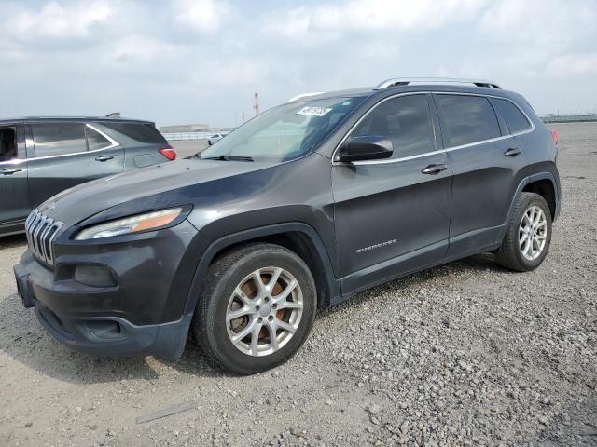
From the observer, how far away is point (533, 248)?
477 centimetres

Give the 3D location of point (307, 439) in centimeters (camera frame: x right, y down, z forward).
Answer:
(4, 104, 241)

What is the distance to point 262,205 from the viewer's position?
2.93m

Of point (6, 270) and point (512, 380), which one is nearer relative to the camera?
point (512, 380)

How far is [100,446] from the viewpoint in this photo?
2.44 metres

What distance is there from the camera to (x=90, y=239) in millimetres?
2637

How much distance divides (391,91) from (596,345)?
222 cm

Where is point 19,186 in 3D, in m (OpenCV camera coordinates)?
(-3.45, -0.46, 6.18)

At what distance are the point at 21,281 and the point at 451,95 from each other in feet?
11.5

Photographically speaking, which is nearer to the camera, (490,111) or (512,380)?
(512,380)

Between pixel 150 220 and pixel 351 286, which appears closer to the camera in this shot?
pixel 150 220

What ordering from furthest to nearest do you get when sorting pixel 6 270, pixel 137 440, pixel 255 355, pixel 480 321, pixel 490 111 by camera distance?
pixel 6 270 → pixel 490 111 → pixel 480 321 → pixel 255 355 → pixel 137 440

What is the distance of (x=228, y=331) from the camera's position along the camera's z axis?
9.38 ft

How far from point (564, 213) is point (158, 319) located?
6.56 meters

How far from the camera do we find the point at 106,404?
2797mm

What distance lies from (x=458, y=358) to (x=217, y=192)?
178 cm

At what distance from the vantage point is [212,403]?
108 inches

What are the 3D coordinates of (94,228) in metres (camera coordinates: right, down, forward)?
(-1.09, 0.03, 2.68)

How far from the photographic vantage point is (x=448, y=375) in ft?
9.52

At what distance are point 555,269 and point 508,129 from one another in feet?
4.66

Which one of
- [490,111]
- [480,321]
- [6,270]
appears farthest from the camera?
[6,270]

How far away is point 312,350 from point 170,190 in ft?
4.61

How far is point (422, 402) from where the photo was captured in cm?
265
